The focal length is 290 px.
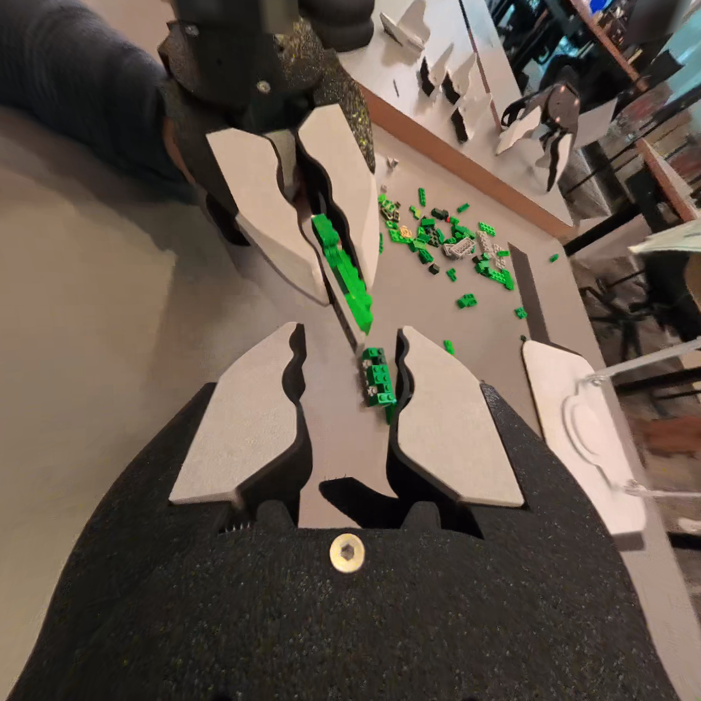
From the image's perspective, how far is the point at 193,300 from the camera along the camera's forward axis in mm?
212

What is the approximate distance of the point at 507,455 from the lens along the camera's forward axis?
7.1 cm

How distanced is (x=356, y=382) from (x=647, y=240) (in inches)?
15.28

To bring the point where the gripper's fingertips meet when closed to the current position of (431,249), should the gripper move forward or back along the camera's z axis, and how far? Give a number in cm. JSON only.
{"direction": "forward", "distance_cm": 23.2}

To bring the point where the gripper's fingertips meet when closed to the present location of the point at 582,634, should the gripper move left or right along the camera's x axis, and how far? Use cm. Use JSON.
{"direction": "right", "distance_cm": 3.3}

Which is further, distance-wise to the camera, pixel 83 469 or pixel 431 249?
pixel 431 249

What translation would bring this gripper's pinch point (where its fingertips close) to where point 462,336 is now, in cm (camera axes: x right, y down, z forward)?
(12.9, -0.7, 19.7)

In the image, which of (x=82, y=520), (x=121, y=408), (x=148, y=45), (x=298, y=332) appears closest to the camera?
(x=298, y=332)

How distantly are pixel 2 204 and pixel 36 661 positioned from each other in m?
0.255

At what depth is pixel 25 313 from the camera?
0.543ft

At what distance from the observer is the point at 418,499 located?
0.070 m

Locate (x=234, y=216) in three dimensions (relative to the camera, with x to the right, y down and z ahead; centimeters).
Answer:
(-5.2, -6.0, 13.2)

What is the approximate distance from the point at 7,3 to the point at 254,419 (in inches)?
11.14

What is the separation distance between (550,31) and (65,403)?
4.141m

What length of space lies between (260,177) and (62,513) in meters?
0.188

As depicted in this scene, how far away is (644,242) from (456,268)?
0.203 m

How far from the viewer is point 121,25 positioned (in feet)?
0.897

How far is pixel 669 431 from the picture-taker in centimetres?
178.8

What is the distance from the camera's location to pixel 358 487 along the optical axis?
217 millimetres

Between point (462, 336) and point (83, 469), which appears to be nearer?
point (83, 469)

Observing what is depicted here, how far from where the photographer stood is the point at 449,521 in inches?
2.55

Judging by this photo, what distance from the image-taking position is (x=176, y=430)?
75 millimetres

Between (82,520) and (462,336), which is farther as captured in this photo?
(462,336)

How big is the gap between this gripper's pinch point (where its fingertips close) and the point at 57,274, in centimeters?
18.7

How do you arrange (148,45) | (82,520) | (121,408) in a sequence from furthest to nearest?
(148,45), (121,408), (82,520)

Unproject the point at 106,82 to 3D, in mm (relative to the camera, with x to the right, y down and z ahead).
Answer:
(-151, -166, 182)

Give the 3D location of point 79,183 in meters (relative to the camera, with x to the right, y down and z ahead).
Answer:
(-0.189, -0.117, 0.205)
